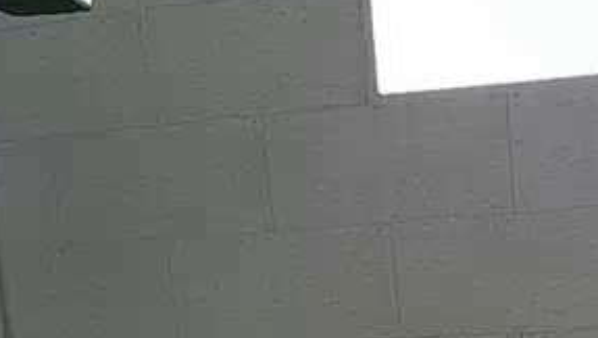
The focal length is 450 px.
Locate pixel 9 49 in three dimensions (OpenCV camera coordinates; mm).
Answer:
(-771, -318, 1233)

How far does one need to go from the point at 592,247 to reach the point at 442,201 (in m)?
0.373

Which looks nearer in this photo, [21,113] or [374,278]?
[374,278]

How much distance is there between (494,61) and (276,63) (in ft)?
1.728

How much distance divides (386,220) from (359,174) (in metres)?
0.133

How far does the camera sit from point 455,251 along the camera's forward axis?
108.8 centimetres

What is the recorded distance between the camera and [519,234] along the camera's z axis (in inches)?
41.96

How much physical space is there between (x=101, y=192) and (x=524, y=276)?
3.624 ft

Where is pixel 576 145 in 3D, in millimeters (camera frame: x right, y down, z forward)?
(657, -57, 1043)

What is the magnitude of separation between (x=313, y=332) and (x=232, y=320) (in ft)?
0.710

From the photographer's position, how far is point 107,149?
1.205m

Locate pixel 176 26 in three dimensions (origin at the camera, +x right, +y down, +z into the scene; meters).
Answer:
(-0.311, -0.361, 1.170)

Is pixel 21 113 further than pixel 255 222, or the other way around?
pixel 21 113

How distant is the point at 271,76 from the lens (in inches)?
44.88

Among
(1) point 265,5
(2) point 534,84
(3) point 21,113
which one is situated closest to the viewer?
(2) point 534,84

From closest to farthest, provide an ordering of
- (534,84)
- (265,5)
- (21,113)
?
(534,84), (265,5), (21,113)

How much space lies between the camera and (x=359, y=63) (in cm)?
110.9

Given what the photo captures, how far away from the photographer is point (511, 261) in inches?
42.12

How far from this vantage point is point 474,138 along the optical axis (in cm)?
107.5

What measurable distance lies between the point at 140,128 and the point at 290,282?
0.559 meters

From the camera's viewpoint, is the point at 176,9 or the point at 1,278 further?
the point at 1,278

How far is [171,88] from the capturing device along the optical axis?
117.6 centimetres

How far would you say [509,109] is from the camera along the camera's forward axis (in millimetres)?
1062
